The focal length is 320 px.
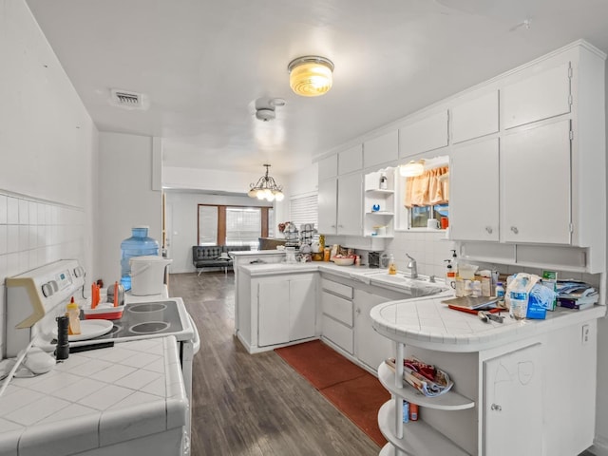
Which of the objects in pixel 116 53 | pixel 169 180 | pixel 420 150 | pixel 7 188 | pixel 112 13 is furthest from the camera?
pixel 169 180

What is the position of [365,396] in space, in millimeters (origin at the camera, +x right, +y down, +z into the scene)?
(493, 1358, 2539)

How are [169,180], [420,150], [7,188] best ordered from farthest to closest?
[169,180], [420,150], [7,188]

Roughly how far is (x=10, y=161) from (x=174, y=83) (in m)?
1.29

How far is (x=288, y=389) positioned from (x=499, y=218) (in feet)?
6.86

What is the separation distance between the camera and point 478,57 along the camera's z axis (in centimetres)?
192

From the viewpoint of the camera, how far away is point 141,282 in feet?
6.87

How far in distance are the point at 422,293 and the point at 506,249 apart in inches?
26.1

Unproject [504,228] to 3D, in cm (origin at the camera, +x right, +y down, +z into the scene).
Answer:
(134, 0, 211)

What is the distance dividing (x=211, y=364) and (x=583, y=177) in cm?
327

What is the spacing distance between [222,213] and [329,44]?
8.41 m

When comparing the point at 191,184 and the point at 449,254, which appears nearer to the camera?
the point at 449,254

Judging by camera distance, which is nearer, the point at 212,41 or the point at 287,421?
the point at 212,41

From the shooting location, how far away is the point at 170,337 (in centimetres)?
132

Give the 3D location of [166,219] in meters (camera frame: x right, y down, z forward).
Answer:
(-3.86, -0.23, 8.88)

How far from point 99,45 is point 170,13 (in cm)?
58

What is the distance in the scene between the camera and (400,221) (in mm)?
3486

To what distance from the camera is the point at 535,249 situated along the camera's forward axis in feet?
6.79

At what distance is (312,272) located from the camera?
3699mm

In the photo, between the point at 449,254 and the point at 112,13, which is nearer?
the point at 112,13

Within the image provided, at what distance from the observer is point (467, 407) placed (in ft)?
4.62

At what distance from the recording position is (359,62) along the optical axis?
1975mm

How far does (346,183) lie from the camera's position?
3785 mm
